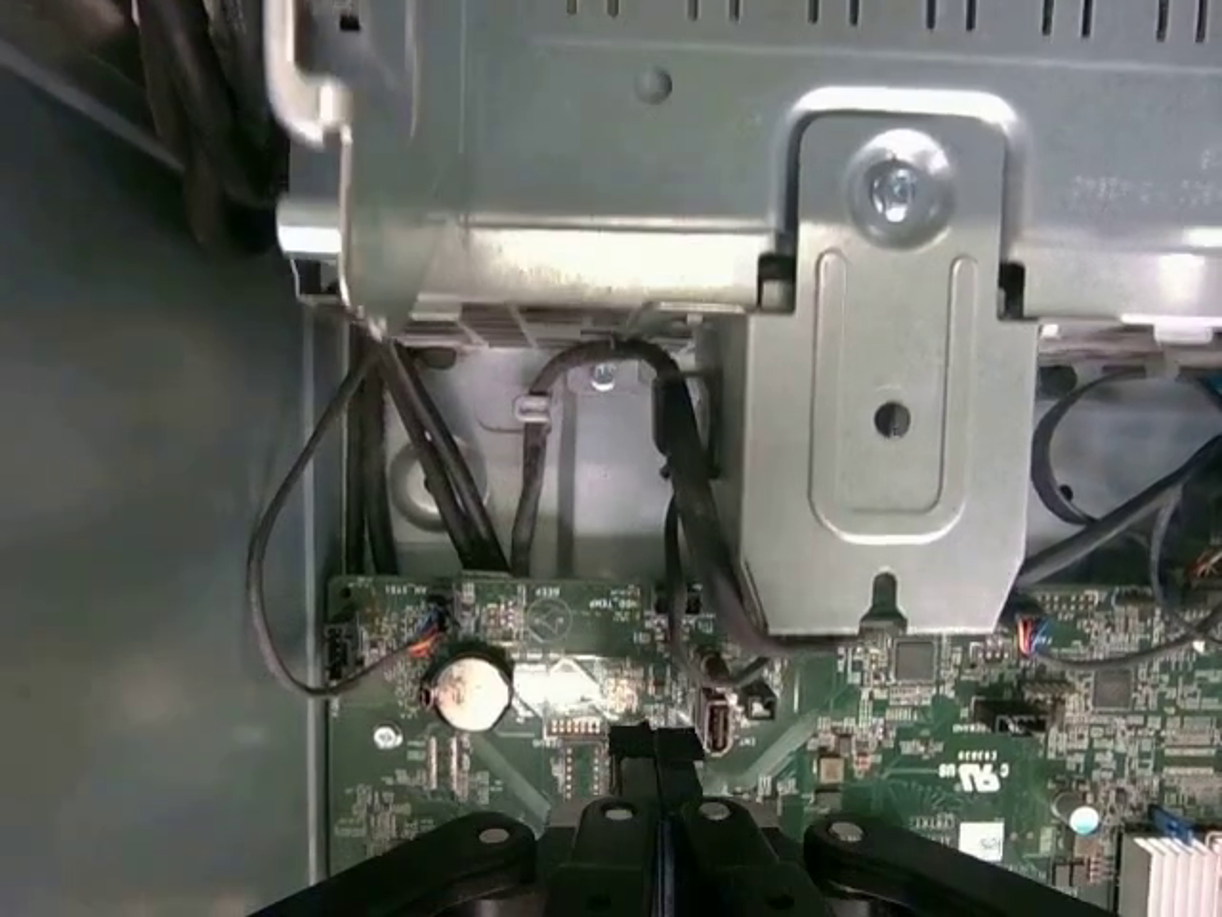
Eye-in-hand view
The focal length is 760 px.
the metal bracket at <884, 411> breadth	5cm
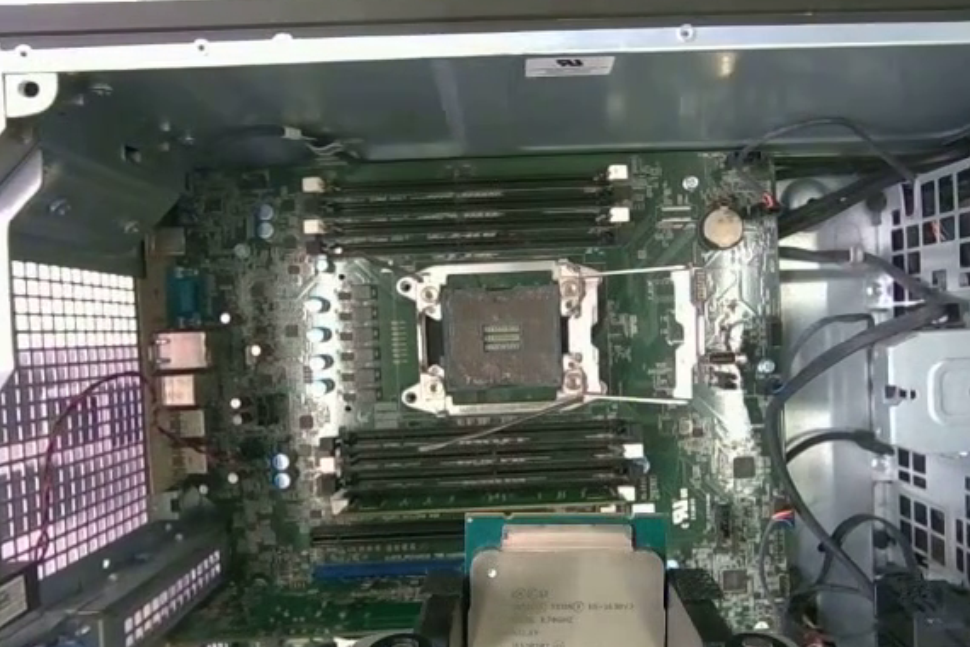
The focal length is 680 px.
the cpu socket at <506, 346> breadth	9cm
